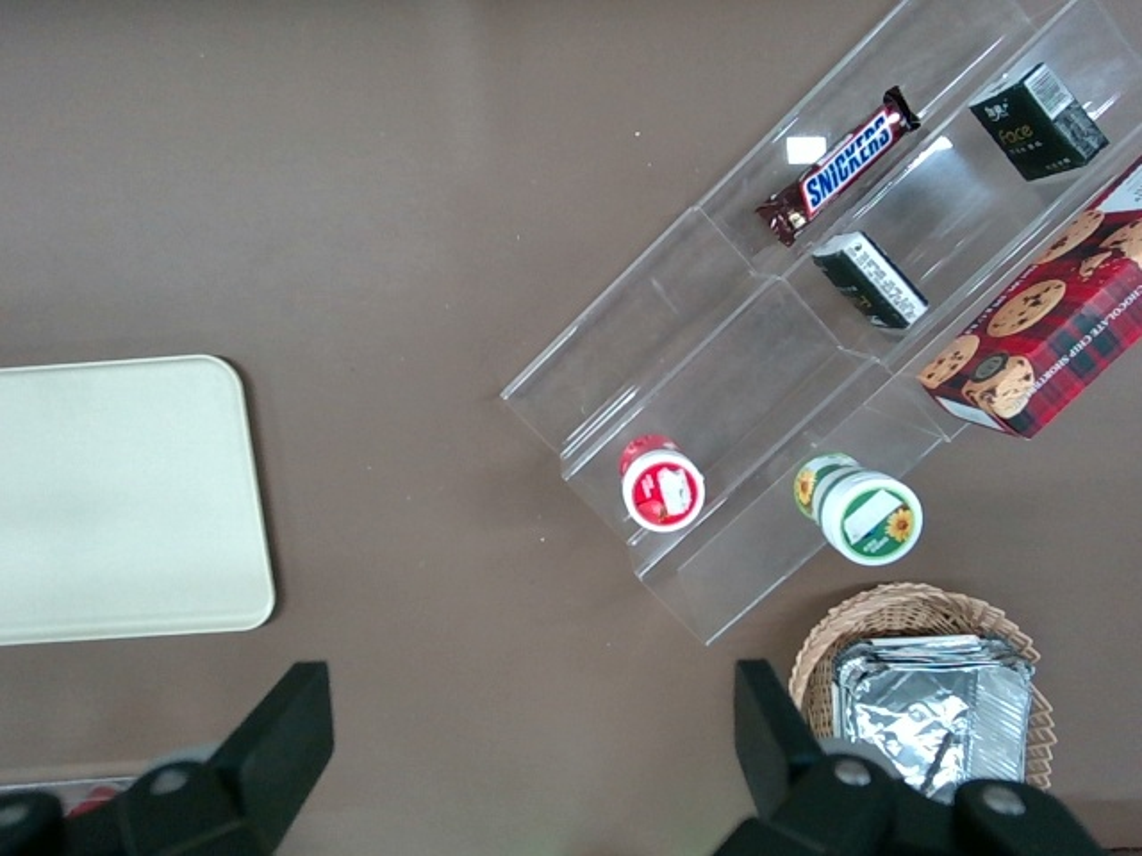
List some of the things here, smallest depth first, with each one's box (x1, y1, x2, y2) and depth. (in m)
- white green container: [794, 453, 923, 565]; 0.380 m
- white red container: [619, 435, 705, 533]; 0.427 m
- chocolate bar: [812, 232, 928, 330]; 0.456 m
- chocolate bar: [757, 87, 921, 246]; 0.504 m
- clear plastic tray: [503, 0, 1142, 640]; 0.609 m
- round wicker basket: [789, 583, 1056, 790]; 0.631 m

